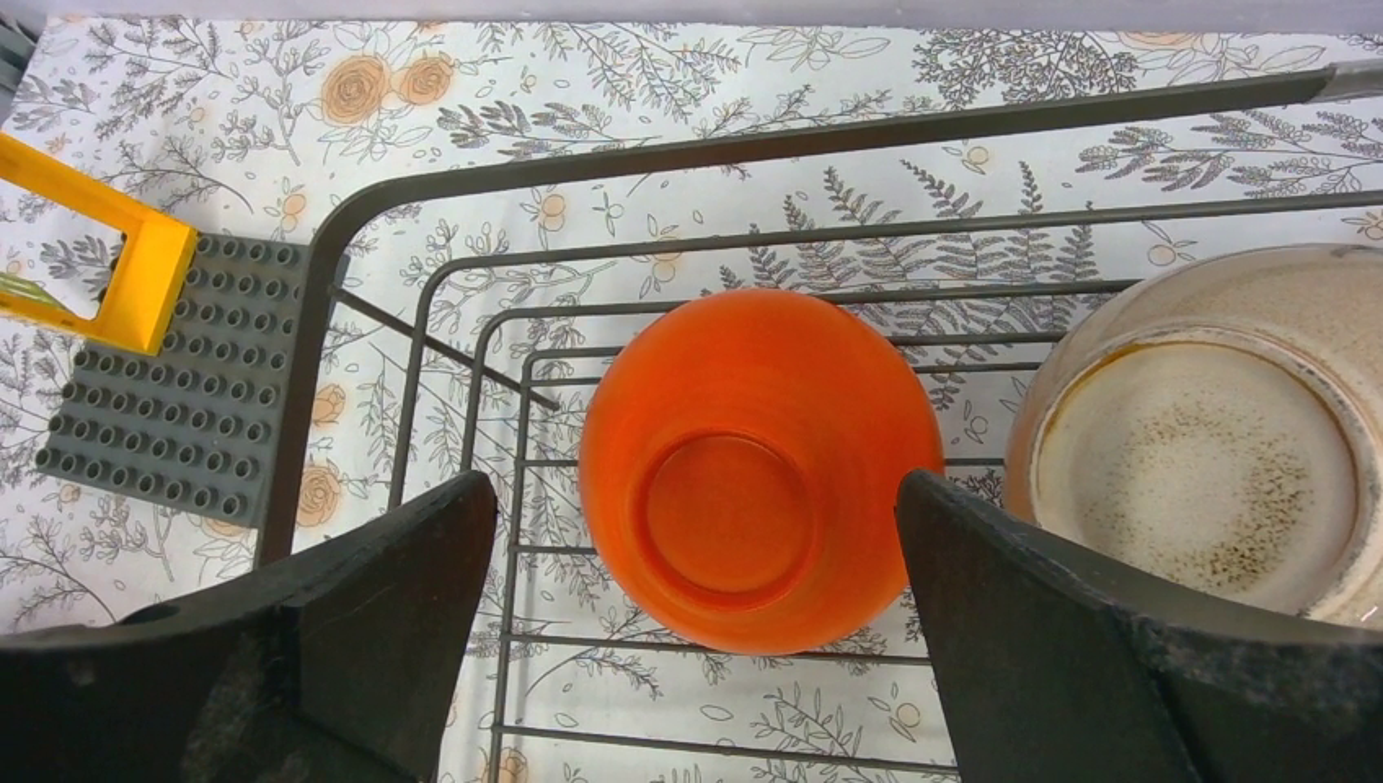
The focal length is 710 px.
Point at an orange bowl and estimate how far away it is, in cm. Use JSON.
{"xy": [760, 423], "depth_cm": 17.2}
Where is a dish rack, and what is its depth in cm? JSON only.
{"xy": [1338, 82], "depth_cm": 14.5}
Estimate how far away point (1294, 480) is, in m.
0.12
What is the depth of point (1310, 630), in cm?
6.6
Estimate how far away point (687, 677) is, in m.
0.25
